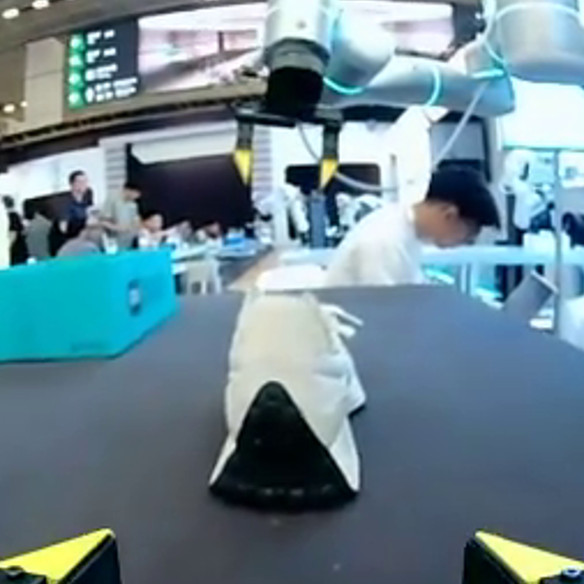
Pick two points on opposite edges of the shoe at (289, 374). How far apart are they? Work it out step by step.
Physical size ≈ 12.4 cm
Edge pixels: (283, 508), (294, 293)
Size in the image = √((294 − 283)² + (508 − 293)²) = 215 px
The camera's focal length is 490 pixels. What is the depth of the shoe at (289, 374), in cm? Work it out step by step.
Depth = focal length × physical size ÷ size in the image = 490 × 12.4 ÷ 215 = 28.3 cm
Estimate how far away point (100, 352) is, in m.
0.658
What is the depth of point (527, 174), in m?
2.701
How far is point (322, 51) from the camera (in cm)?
52.7
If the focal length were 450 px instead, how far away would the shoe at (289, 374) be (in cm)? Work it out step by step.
Depth = focal length × physical size ÷ size in the image = 450 × 12.4 ÷ 215 = 26.0 cm
